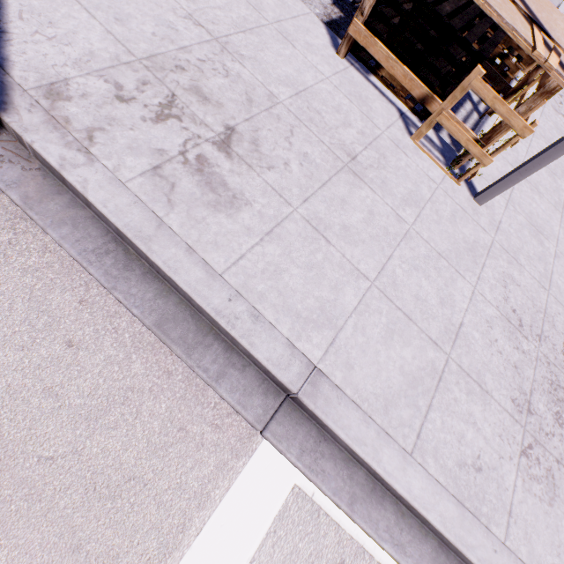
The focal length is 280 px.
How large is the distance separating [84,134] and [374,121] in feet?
13.4

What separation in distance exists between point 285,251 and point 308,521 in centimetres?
247

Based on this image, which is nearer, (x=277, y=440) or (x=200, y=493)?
(x=200, y=493)

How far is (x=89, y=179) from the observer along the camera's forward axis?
2.52m

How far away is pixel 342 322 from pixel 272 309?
78 cm

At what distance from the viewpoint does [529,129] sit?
151 inches

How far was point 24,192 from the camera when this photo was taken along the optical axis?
8.18 feet

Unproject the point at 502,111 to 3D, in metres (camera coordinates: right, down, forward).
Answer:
(3.03, -2.34, 3.88)

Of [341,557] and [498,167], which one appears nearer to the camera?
[341,557]

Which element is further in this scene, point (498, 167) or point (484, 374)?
point (498, 167)

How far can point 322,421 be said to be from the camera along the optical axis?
2.54 metres

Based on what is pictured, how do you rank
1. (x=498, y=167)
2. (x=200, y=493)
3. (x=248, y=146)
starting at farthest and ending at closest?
(x=498, y=167) → (x=248, y=146) → (x=200, y=493)

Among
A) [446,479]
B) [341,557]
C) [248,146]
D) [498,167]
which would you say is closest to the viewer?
[341,557]

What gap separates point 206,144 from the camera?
3.18m

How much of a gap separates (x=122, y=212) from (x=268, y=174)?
164 cm

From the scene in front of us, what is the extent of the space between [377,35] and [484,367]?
542cm

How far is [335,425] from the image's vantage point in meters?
2.52

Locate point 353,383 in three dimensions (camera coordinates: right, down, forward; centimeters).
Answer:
(70, 99, 276)

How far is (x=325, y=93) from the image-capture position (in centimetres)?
437

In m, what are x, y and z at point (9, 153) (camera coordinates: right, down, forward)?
(-2.48, -1.17, 2.57)

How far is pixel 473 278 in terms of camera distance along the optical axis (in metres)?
4.03

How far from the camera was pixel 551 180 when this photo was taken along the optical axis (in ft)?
20.7

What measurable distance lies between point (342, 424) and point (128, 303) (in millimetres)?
2186
